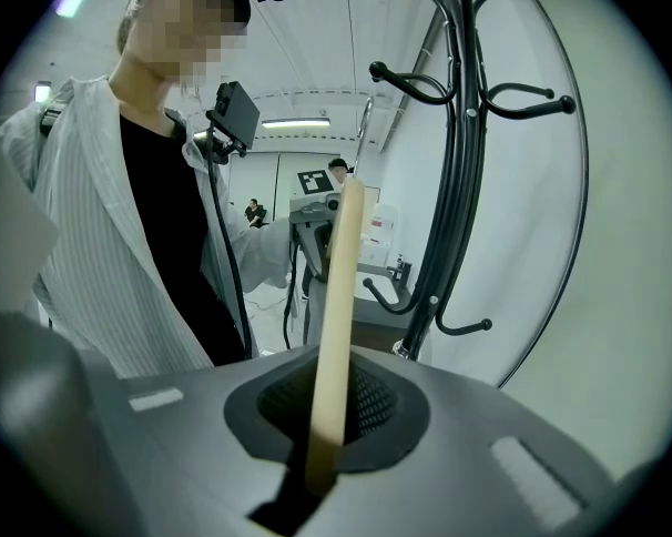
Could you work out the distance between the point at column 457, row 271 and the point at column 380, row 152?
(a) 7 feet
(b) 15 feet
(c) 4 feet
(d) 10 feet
b

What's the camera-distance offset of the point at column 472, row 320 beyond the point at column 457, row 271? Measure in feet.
1 foot

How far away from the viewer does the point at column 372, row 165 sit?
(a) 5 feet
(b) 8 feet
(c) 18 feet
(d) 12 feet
d

